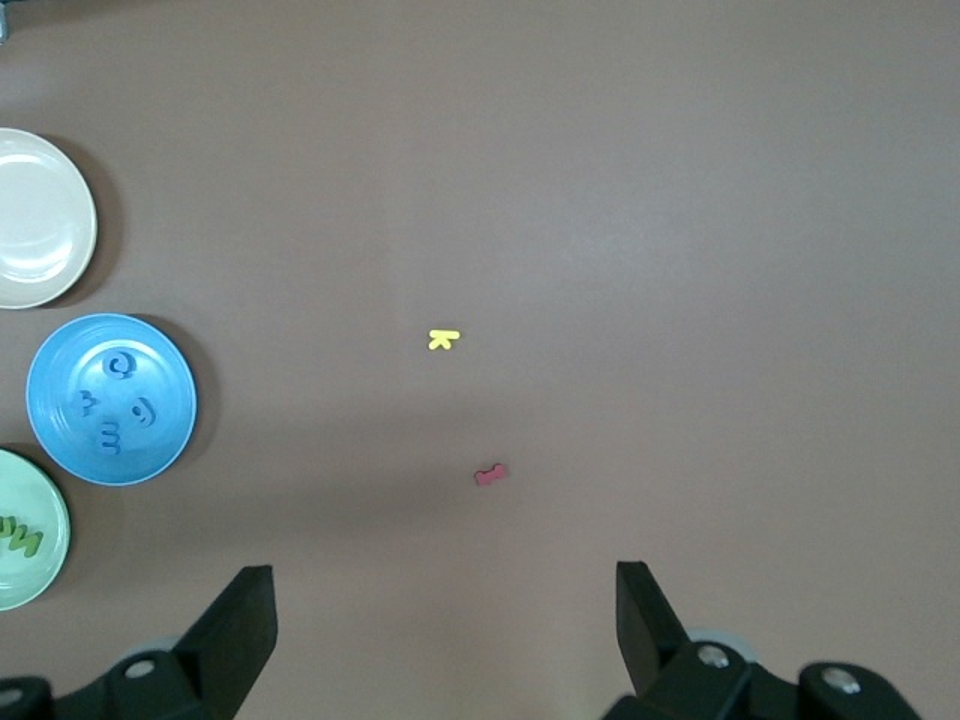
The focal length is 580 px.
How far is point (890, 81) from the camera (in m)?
0.616
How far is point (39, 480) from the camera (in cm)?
67.6
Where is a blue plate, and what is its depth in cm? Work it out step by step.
Position in the image: (111, 390)
Edge pixels: (111, 314), (111, 485)
Size in pixels = 485 - 314 = 171 px
Real size ≈ 19.8 cm
Depth = focal length · real size / size in pixels = 580 · 19.8 / 171 = 67.2 cm
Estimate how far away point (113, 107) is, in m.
0.653
